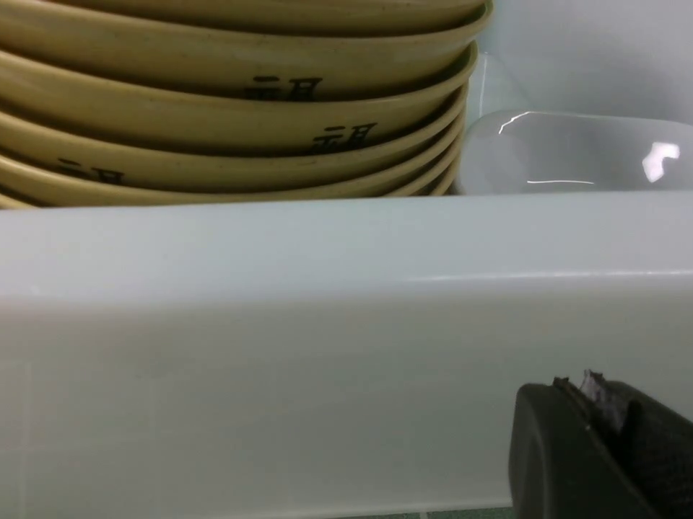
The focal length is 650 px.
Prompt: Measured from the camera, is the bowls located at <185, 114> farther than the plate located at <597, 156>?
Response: No.

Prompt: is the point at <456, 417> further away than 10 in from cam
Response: No.

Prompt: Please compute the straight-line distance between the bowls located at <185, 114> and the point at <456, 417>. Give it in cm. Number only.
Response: 10.2

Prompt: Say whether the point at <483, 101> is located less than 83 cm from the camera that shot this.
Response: Yes.

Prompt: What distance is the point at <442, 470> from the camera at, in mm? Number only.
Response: 178

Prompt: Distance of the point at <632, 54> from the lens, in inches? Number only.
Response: 15.2

